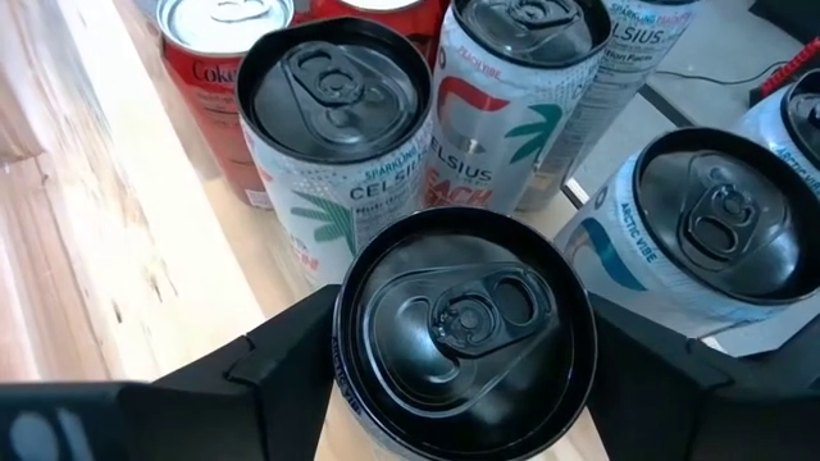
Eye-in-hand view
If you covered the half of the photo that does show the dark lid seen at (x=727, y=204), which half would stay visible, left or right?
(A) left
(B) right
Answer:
A
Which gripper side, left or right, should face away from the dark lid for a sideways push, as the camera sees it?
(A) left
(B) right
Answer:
A
